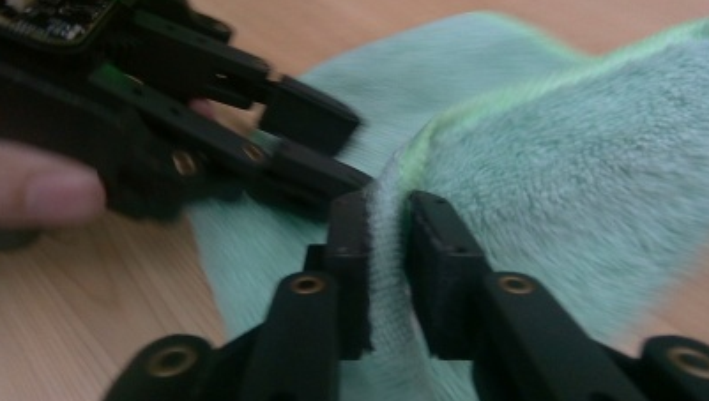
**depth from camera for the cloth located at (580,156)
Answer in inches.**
I'd estimate 6.1 in.

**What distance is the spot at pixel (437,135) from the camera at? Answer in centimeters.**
16.4 cm or so.

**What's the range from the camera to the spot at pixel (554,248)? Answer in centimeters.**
It's 13.5 cm away.

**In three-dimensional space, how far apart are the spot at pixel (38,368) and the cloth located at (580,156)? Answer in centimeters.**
Best guess: 22.9 cm.

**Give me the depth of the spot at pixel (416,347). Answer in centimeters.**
10.1 cm, roughly.

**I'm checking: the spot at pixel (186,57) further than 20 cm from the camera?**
no

